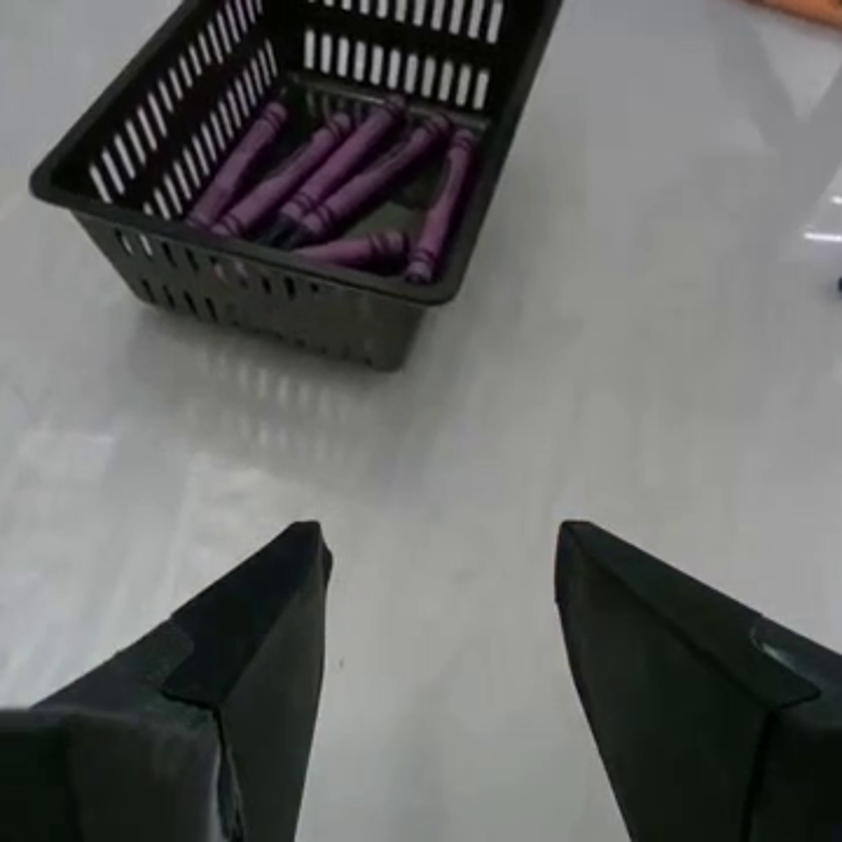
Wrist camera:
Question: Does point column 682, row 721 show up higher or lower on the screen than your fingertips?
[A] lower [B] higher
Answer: A

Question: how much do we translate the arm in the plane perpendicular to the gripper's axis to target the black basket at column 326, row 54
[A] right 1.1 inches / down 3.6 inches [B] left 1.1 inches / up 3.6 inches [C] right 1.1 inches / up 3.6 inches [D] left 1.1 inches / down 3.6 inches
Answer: B

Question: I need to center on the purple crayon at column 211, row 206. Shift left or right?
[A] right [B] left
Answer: B

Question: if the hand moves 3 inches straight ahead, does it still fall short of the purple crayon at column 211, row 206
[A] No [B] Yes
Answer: B

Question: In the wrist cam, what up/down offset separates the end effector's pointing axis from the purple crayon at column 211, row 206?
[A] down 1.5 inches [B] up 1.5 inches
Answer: B

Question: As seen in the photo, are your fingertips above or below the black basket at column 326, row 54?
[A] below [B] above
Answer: A

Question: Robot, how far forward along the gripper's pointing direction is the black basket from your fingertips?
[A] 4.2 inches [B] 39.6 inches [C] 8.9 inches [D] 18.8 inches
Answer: C

